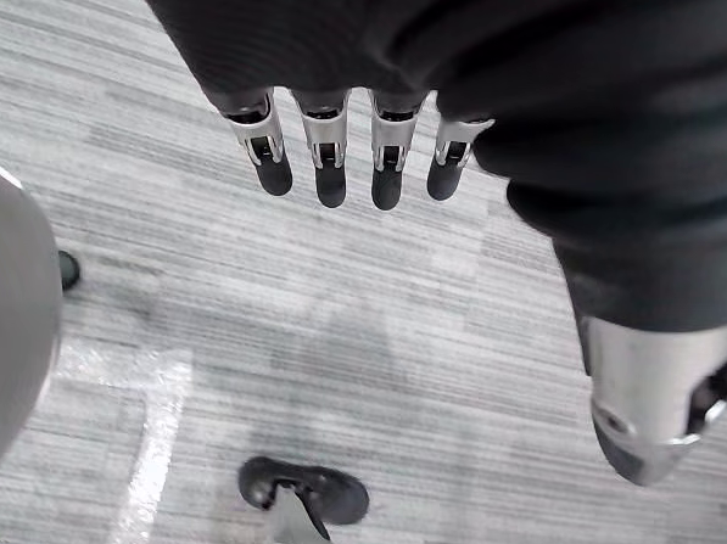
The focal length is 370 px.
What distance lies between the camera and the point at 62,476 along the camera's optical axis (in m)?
0.480

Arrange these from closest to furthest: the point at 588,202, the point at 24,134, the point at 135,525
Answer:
the point at 588,202 < the point at 135,525 < the point at 24,134

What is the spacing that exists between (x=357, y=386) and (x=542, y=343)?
32.8cm

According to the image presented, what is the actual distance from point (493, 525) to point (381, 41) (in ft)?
2.273

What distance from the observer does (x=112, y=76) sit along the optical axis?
0.568 metres

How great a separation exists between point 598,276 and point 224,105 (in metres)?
0.104

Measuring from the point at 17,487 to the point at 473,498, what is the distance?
629 mm

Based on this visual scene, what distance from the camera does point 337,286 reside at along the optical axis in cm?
57.7

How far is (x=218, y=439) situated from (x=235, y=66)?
0.548m

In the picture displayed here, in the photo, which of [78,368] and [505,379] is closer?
[78,368]

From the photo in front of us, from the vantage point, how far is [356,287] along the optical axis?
1.907 ft

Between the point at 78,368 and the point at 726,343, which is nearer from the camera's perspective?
the point at 726,343

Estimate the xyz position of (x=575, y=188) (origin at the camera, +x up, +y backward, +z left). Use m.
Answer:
(0.015, -0.065, -0.037)

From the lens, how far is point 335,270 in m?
0.580

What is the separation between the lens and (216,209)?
0.567m

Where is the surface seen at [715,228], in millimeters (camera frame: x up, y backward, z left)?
(7, -59, -57)

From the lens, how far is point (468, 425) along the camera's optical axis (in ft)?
1.900

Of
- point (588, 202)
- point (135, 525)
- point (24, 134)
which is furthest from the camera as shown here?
point (24, 134)

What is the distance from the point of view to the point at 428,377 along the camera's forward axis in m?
0.580

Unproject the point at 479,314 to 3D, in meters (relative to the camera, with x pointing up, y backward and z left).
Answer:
(-0.072, -0.611, -0.195)

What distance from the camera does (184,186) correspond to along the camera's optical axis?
1.850 feet

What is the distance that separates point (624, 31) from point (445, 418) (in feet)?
1.962

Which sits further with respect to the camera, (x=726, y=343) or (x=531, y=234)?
(x=531, y=234)
